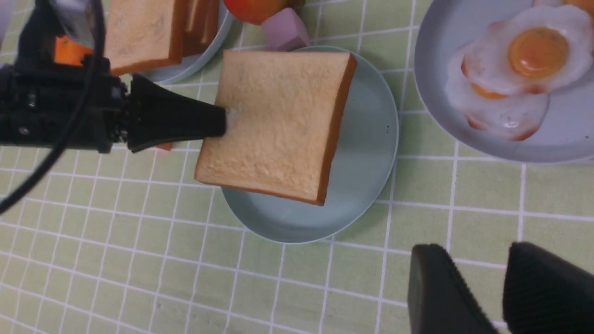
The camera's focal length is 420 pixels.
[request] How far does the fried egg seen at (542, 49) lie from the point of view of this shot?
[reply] 301 mm
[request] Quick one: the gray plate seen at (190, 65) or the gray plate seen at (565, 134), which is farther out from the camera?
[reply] The gray plate seen at (190, 65)
